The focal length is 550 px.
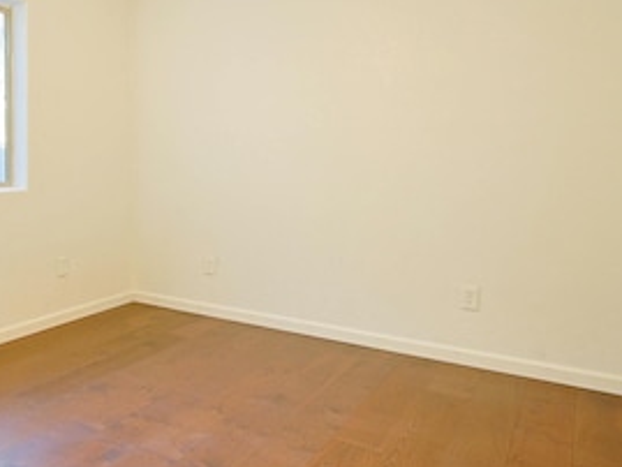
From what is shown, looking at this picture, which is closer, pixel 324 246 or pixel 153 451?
pixel 153 451

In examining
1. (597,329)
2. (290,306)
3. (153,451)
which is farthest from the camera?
(290,306)

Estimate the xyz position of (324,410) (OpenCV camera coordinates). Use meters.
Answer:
(0.01, 0.81, 2.74)

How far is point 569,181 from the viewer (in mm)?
3245

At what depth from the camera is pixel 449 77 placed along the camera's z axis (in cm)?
338

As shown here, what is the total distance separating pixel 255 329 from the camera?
3.90 m

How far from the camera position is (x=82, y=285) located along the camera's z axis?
3.86m

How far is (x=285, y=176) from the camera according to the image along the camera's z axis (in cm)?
382

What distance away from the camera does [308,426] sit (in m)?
2.56

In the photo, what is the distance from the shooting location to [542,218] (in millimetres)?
3311

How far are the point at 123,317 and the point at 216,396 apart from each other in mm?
1482

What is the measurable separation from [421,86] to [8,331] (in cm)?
293

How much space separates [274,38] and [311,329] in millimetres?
1962

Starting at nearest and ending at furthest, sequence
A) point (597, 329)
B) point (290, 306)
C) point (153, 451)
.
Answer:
1. point (153, 451)
2. point (597, 329)
3. point (290, 306)

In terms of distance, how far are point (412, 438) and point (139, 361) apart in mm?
1465

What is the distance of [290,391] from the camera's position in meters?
2.90

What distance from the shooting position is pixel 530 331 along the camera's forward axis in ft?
11.1

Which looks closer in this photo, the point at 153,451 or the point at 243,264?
the point at 153,451

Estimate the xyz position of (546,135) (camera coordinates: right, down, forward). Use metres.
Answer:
(1.11, -0.52, 3.25)

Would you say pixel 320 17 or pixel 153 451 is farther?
pixel 320 17

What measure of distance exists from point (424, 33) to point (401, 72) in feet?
0.79

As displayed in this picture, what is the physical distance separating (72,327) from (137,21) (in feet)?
7.98

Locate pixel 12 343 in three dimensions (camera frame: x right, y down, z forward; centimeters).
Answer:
(-190, 71, 320)
